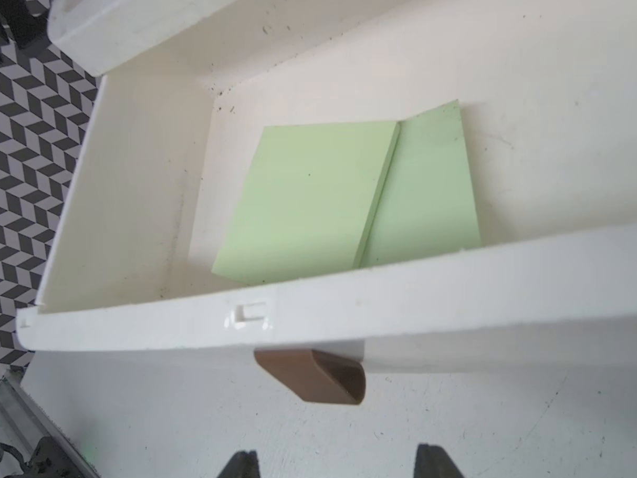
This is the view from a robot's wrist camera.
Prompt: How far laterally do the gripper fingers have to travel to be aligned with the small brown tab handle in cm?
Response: right: 0.1 cm

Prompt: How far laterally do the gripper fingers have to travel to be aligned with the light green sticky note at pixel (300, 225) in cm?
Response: left: 0.7 cm

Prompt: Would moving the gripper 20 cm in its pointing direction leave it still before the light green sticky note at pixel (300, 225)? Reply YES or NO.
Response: NO

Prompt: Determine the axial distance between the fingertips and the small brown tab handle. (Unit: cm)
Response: 1.3 cm

